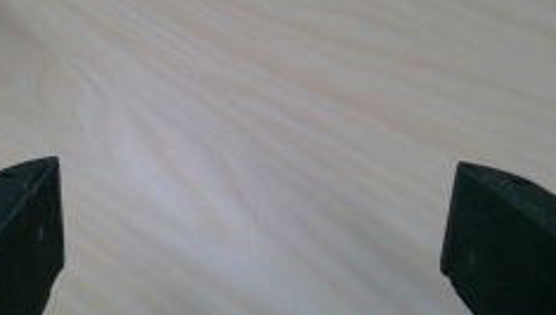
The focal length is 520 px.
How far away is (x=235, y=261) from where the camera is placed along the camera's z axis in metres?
0.174

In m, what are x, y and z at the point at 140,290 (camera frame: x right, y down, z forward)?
(-0.045, 0.044, 0.165)

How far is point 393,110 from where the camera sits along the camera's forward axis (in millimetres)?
220

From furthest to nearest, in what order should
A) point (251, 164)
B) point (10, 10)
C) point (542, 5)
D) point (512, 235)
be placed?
point (542, 5) → point (10, 10) → point (251, 164) → point (512, 235)

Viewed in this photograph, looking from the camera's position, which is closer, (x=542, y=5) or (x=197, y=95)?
(x=197, y=95)

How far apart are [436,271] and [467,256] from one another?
8.7 cm

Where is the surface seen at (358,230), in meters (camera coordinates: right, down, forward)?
(0.027, 0.025, 0.186)

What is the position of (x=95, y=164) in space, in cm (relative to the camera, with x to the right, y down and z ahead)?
(-7.1, 0.3, 19.2)

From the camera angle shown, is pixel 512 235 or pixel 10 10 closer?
pixel 512 235

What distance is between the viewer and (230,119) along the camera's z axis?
0.691 ft

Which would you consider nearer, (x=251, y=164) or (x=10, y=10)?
(x=251, y=164)

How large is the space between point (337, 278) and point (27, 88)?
15.1cm

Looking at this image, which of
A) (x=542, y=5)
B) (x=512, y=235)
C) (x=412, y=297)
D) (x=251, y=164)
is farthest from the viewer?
(x=542, y=5)

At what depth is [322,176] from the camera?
19.8 cm

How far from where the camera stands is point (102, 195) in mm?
184

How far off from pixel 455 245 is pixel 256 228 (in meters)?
0.092

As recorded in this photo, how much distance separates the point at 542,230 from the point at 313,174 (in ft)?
0.396

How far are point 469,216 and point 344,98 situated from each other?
0.131 meters

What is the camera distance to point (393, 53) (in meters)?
0.241

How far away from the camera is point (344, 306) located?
16.9 centimetres

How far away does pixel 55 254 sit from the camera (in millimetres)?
88

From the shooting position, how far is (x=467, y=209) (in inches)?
3.79

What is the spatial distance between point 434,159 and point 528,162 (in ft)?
0.115
